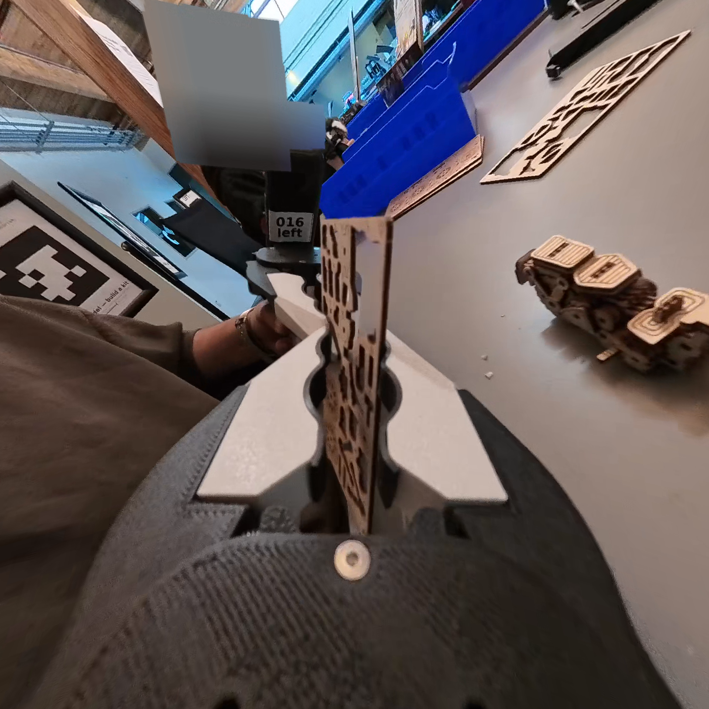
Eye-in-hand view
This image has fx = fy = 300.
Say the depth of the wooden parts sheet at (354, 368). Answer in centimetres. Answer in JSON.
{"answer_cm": 13.6}
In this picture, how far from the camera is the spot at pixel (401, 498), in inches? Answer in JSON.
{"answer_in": 2.9}
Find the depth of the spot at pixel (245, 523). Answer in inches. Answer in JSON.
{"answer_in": 2.4}
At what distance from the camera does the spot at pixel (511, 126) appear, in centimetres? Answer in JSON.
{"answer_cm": 39.7}
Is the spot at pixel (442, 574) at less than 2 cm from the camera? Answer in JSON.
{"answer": false}
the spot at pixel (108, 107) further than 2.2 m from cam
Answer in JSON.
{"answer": true}
